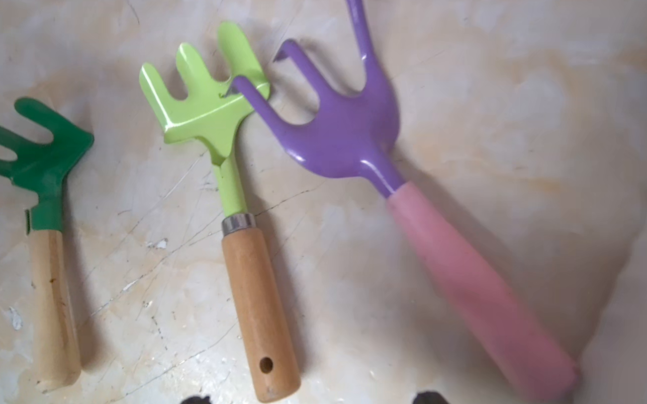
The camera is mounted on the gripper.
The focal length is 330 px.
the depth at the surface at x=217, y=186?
Roughly 7.9 inches
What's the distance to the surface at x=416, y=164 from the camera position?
Roughly 7.1 inches
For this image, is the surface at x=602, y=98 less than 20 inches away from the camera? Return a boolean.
True
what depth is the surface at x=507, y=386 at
Roughly 6.0 inches
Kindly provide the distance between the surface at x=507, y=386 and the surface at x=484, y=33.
Roughly 6.5 inches
